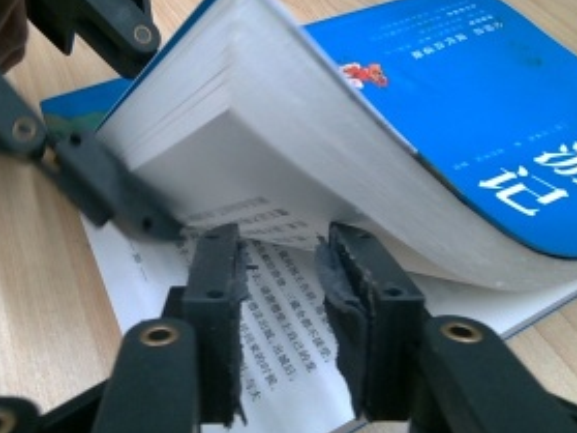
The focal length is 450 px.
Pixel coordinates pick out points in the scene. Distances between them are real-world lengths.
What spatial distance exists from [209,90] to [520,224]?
11.7 cm

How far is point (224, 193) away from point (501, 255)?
3.55 inches

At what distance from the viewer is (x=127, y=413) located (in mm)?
51

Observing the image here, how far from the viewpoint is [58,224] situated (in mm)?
183

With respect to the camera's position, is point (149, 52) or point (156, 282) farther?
point (156, 282)

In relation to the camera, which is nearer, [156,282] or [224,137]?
[224,137]

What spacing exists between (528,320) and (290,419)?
96 millimetres

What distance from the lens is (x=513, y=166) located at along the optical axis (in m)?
0.180

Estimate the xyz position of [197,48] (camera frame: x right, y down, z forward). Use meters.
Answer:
(-0.022, -0.039, 0.105)

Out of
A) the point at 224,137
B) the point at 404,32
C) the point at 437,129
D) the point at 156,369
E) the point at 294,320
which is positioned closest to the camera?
the point at 156,369

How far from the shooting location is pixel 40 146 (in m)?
0.115

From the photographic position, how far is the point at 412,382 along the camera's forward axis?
78 millimetres

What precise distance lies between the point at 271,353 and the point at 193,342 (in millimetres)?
84

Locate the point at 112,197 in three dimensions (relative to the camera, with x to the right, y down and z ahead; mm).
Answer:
(-51, -5, 126)

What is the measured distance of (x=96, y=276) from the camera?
0.171m

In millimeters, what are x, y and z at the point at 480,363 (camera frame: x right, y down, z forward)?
(27, 21, 65)

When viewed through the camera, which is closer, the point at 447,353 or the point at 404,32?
the point at 447,353

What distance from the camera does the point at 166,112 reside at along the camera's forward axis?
0.120 m

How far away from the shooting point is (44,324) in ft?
0.518

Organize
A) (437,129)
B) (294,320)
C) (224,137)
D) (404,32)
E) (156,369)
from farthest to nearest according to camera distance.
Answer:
(404,32), (437,129), (294,320), (224,137), (156,369)

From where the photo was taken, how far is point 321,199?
4.04 inches

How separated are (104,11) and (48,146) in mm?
43

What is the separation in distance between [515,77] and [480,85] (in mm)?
19
